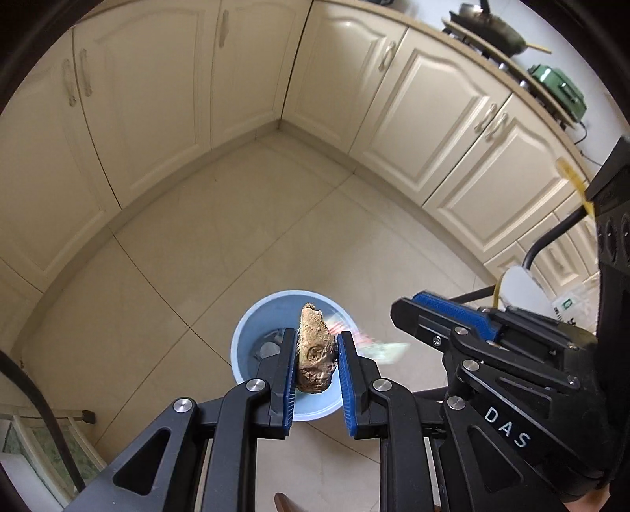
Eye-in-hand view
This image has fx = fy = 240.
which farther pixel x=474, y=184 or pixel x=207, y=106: pixel x=474, y=184
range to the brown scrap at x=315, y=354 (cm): 10.2
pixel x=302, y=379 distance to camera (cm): 10.0
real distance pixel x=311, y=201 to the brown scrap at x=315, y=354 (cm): 90.8
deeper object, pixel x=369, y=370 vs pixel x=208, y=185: pixel x=208, y=185
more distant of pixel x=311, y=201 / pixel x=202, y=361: pixel x=311, y=201
